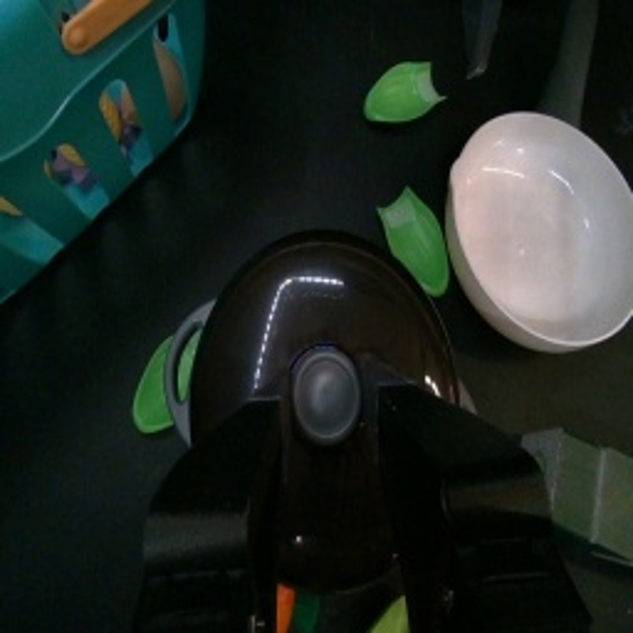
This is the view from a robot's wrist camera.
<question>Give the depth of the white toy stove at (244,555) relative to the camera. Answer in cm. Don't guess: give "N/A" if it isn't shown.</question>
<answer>N/A</answer>
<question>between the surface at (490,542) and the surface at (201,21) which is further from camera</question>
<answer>the surface at (201,21)</answer>
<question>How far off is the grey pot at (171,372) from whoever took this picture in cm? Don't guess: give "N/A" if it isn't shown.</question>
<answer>~17.2 centimetres</answer>
